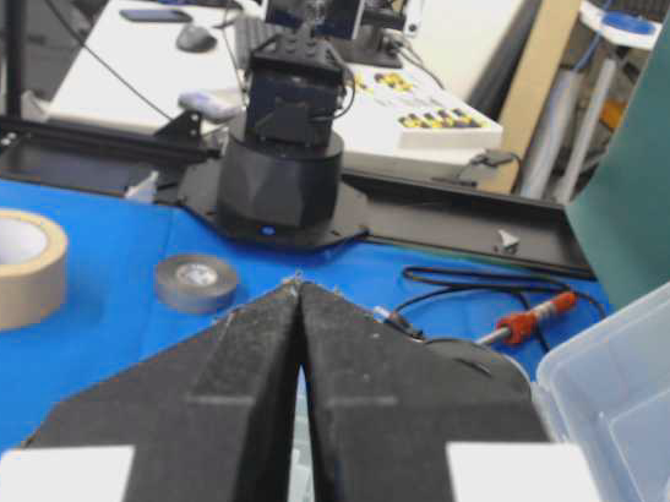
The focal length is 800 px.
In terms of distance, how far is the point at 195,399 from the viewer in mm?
93

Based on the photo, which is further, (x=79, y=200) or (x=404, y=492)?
(x=79, y=200)

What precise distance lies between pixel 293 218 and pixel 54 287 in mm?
238

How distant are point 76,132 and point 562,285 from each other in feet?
1.900

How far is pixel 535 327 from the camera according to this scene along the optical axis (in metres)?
0.683

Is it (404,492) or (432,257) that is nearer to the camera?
(404,492)

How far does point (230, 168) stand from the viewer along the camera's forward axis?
2.513 ft

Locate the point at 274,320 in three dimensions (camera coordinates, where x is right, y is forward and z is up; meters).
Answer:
(-0.010, 0.130, -0.011)

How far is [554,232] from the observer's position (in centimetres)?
87.6

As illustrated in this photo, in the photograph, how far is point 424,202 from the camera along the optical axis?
0.906 metres

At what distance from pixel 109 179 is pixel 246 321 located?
31.15 inches

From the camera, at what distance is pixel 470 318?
69.6 cm

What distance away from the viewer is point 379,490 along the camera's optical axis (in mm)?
78

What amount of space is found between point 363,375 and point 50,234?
1.933 feet

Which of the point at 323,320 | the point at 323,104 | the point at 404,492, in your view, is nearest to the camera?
the point at 404,492

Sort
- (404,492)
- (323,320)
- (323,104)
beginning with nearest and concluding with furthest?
(404,492), (323,320), (323,104)

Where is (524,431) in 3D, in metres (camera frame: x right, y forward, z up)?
(0.020, 0.086, -0.019)

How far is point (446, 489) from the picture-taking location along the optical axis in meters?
0.078

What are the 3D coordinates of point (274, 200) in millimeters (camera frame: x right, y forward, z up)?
(-57, 752, 48)

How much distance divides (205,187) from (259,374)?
0.744 m

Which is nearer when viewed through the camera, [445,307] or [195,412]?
[195,412]

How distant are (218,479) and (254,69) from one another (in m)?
0.637

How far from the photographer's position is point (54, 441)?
8.1 centimetres
